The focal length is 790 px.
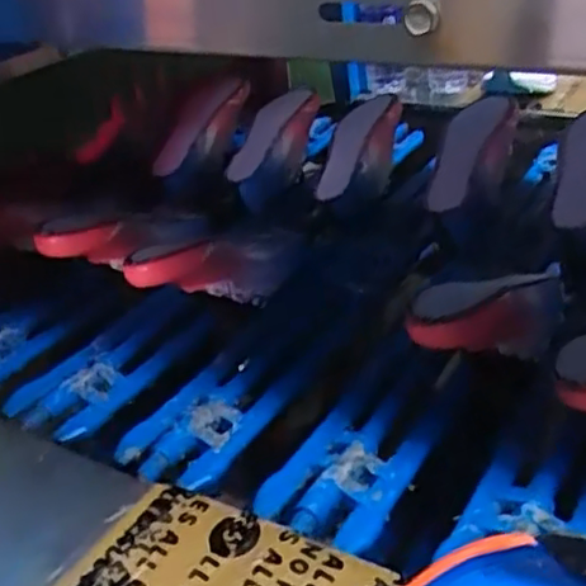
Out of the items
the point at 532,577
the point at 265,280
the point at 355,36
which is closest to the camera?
the point at 532,577

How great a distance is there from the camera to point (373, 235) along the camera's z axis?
0.925 m

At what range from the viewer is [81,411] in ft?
2.374

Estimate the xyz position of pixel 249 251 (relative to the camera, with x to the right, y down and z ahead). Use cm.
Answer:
(-4.5, -4.3, 80.8)

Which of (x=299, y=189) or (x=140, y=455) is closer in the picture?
(x=140, y=455)

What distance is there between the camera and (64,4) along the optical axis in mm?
462

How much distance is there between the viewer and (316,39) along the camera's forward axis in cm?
37.5

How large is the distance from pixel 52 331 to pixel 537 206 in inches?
22.18

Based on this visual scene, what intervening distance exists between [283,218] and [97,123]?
0.866 ft

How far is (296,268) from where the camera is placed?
2.801 feet

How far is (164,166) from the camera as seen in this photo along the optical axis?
1.051m

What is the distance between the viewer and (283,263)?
845 mm

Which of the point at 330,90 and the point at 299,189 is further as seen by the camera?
the point at 330,90

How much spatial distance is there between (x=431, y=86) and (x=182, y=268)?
0.641 m

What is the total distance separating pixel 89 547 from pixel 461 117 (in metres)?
0.666

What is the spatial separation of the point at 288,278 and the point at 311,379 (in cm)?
14.7

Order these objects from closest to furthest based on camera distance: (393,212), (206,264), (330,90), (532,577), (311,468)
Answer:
(532,577) → (311,468) → (206,264) → (393,212) → (330,90)

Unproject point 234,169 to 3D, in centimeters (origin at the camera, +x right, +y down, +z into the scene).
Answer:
(-7.6, -16.1, 101.6)

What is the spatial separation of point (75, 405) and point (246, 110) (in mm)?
567

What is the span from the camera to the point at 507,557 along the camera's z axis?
0.233 m

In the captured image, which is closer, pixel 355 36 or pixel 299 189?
pixel 355 36

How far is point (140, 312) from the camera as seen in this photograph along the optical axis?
87.2 centimetres

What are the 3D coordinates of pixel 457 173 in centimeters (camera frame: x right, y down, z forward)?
(19.0, -13.9, 89.6)
